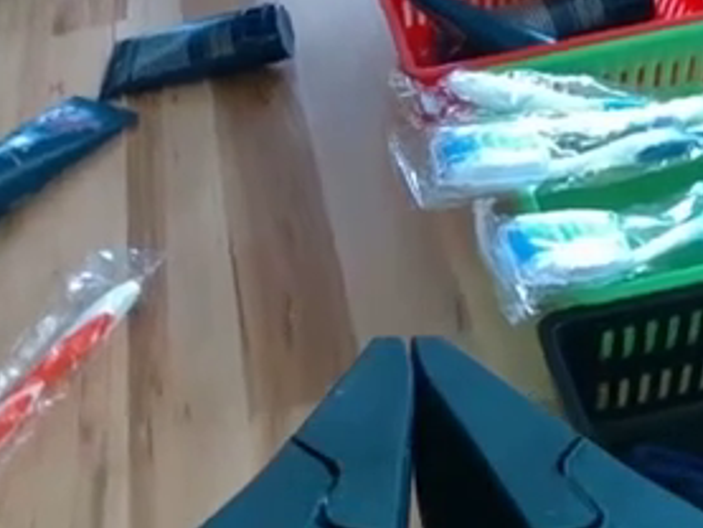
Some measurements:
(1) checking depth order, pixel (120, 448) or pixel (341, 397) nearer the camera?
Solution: pixel (341, 397)
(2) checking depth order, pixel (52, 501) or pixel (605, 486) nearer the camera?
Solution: pixel (605, 486)
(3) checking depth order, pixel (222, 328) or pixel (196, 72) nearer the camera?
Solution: pixel (222, 328)
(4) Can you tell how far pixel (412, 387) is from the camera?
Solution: 9 cm
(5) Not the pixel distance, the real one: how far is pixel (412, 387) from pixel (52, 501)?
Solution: 23 cm
